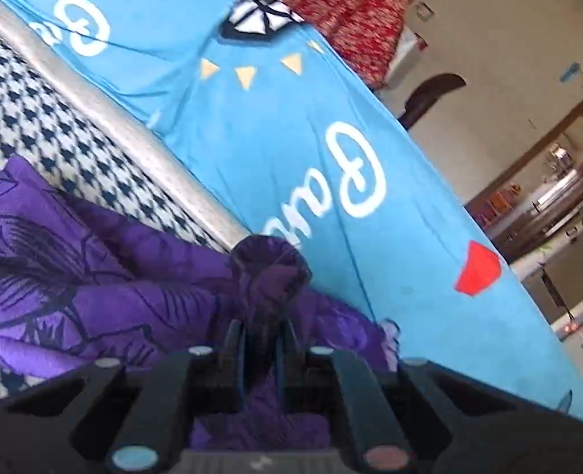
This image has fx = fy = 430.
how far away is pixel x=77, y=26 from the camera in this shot 34.0 centimetres
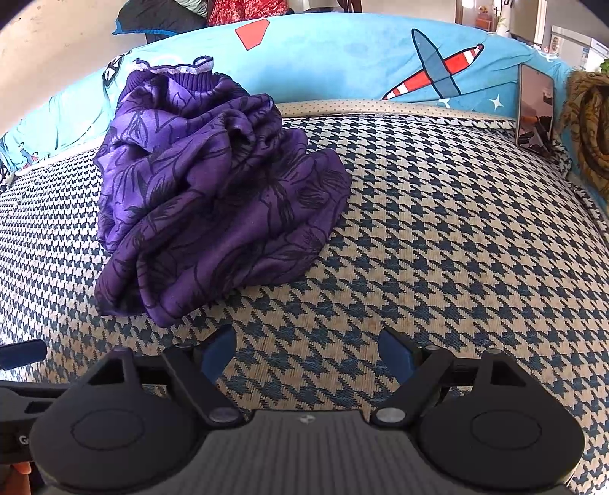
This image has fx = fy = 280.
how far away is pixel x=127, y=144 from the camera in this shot 19.1 centimetres
